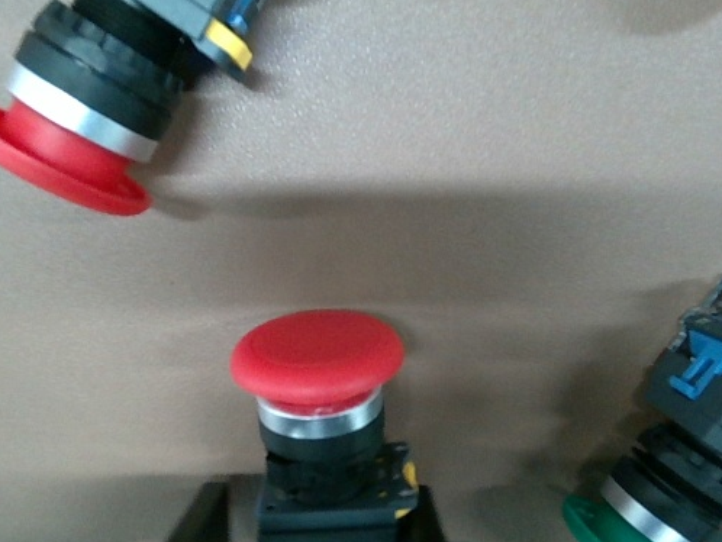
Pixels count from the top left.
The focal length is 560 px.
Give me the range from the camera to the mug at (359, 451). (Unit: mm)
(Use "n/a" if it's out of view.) n/a
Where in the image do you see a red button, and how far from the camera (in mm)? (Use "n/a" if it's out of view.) (318, 360), 121 mm
